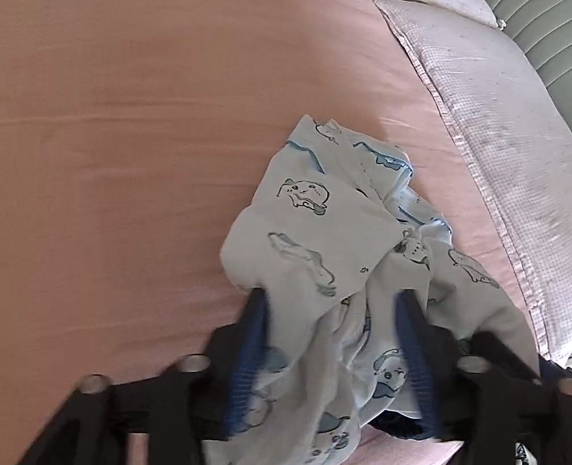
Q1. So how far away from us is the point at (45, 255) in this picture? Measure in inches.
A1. About 7 in

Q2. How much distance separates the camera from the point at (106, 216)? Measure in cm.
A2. About 21 cm

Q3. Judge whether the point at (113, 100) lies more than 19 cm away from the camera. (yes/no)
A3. Yes

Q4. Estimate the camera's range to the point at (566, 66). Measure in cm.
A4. About 52 cm

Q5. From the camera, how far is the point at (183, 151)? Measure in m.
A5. About 0.25 m

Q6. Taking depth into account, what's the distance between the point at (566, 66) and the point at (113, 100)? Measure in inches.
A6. About 33 in

